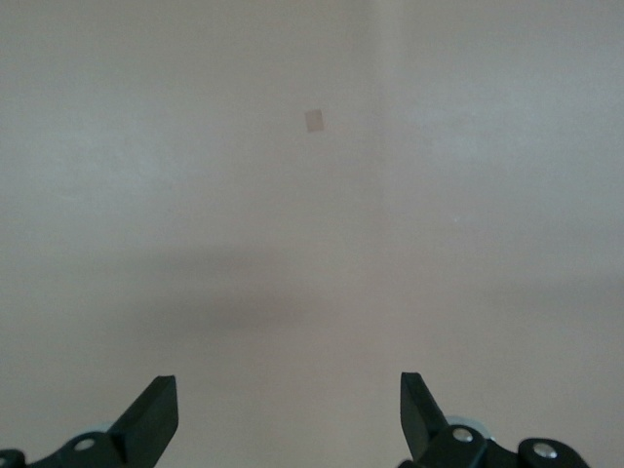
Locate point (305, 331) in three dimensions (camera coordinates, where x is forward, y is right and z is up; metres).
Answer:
(0.577, -0.014, -0.143)

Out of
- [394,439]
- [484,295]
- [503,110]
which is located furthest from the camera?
[394,439]

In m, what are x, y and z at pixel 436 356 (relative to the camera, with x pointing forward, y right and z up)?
(0.568, 0.183, -0.178)

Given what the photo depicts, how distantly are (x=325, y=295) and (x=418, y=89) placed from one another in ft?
1.051

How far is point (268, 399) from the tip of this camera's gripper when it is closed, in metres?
0.480

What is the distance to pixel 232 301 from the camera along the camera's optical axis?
57.9 cm

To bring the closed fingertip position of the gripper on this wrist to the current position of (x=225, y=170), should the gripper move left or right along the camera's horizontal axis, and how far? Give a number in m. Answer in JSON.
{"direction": "left", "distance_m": 0.119}

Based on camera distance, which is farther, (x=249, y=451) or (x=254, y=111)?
(x=249, y=451)

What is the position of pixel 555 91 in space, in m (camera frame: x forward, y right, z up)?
(0.501, 0.321, 0.197)

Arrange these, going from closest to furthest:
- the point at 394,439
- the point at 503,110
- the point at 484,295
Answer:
the point at 503,110 < the point at 484,295 < the point at 394,439

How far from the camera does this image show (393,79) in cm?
51.4

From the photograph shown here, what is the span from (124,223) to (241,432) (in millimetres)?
380

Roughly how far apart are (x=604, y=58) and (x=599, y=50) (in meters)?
0.014

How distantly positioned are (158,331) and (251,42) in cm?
45.5

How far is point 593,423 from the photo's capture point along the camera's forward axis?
56.6 centimetres

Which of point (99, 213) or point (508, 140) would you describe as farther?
point (99, 213)

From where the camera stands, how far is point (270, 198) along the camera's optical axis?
1.805 ft

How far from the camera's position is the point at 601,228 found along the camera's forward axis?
0.523 metres

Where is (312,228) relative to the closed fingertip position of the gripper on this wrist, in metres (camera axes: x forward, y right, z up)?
(0.388, 0.007, 0.076)

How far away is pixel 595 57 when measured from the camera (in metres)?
0.491

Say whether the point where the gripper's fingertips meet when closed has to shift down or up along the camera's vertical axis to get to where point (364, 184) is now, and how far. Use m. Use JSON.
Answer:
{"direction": "up", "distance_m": 0.138}

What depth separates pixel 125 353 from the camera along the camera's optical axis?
23.80 inches

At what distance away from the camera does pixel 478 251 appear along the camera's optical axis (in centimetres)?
54.0

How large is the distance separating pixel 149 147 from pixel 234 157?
5.02 inches

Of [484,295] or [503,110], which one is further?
[484,295]

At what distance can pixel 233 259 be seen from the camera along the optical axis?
1.865 ft

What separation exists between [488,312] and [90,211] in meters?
0.618
